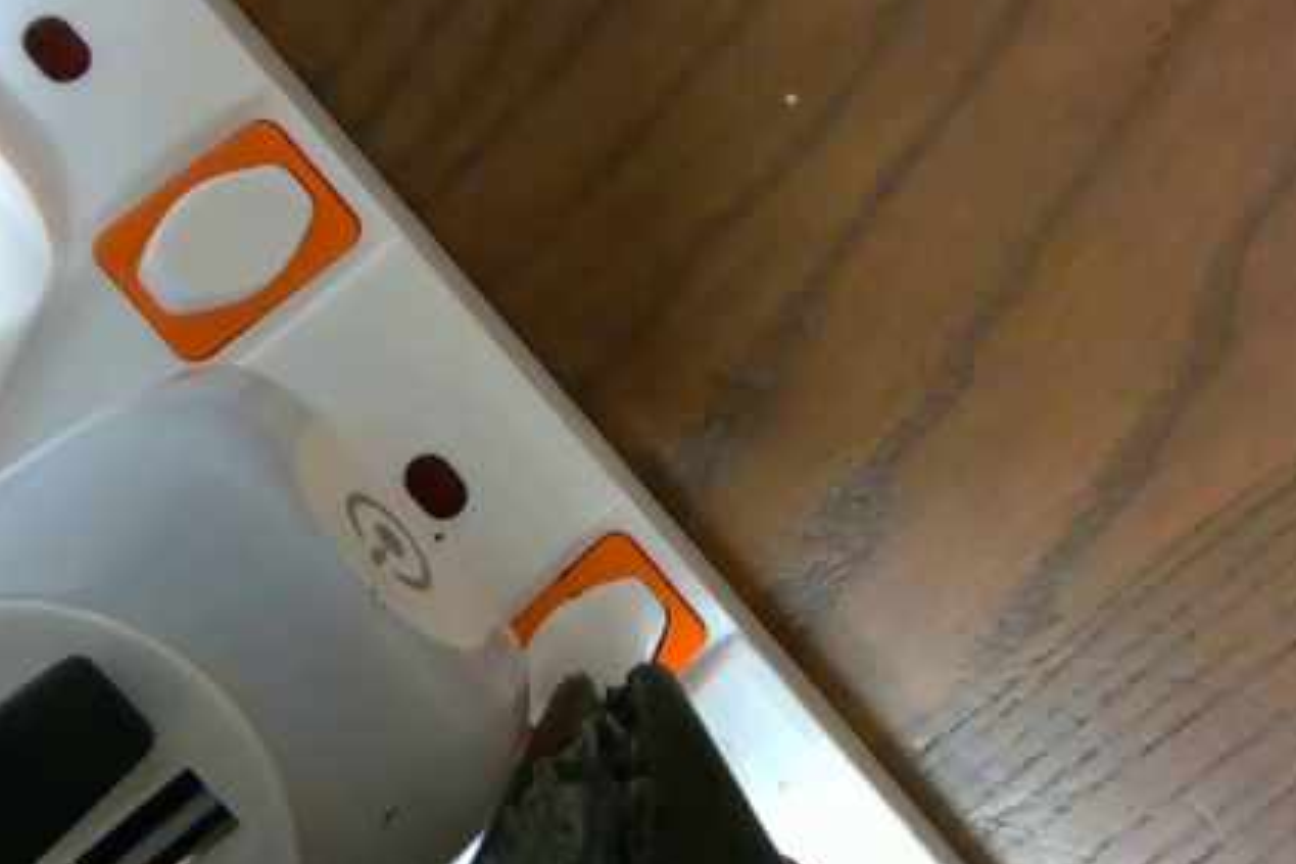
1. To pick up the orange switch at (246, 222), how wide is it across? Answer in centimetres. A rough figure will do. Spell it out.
Two centimetres
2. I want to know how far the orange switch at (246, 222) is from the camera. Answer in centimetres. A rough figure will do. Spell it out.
Ten centimetres
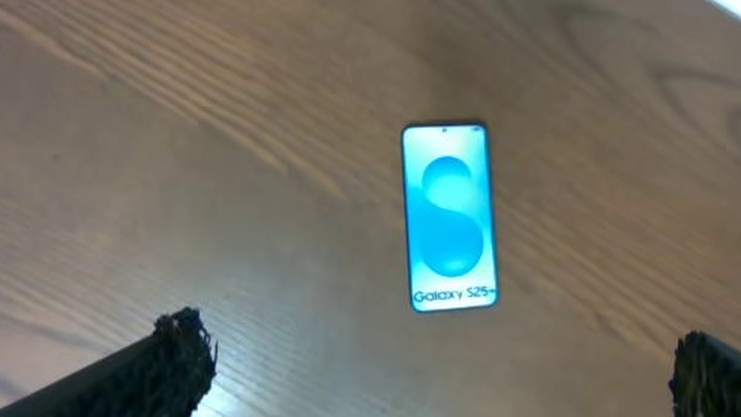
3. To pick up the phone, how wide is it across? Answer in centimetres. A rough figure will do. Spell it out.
Eight centimetres
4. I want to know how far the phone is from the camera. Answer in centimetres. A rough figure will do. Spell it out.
Forty-two centimetres
